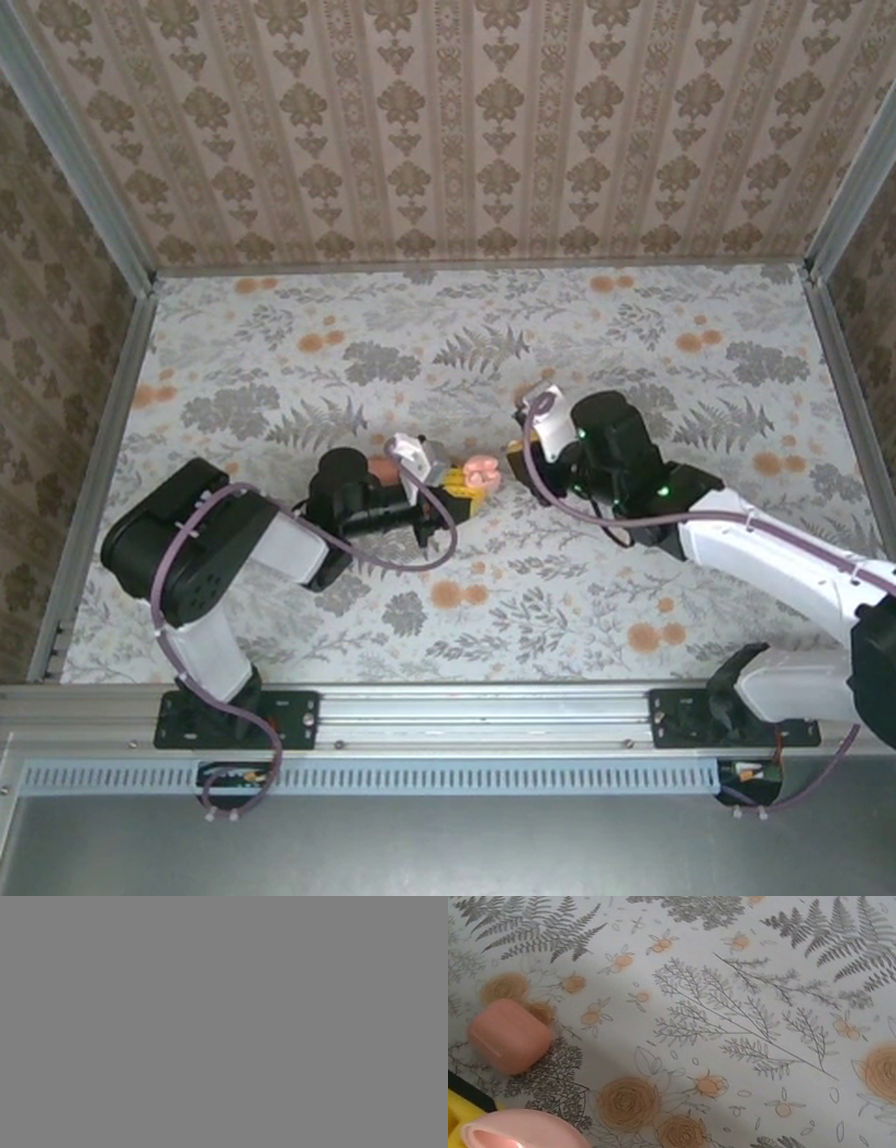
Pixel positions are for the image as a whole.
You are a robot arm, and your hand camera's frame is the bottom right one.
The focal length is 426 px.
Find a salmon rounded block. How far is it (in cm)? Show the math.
Pixel: (510, 1036)
Endpoints: (486, 1059), (531, 1014)
Size in the image = sqrt((531 - 486)**2 + (1059 - 1014)**2) = 64 px
Physical size ~ 4.3 cm
Distance from the camera = focal length * physical size / size in the image = 426 * 4.3 / 64 = 28.6 cm
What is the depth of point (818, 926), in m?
0.34
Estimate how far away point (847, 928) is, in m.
0.33
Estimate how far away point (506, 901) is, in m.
0.40
